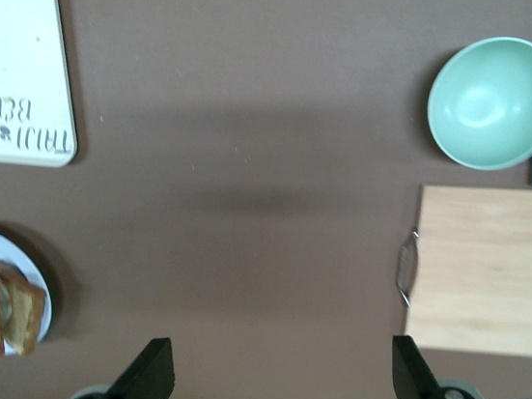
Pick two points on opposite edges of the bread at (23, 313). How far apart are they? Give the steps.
True size ≈ 12.5 cm
Opposite edges: (20, 272), (27, 353)
Size in pixels = √((27 - 20)² + (353 - 272)²) = 81 px
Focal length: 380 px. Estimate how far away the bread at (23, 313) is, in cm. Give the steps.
Depth = focal length · true size / size in pixels = 380 · 12.5 / 81 = 58.6 cm
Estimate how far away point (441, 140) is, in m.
0.410
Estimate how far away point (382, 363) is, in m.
0.558
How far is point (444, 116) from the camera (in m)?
0.424
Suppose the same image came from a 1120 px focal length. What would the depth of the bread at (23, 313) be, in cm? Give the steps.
Depth = focal length · true size / size in pixels = 1120 · 12.5 / 81 = 172.8 cm
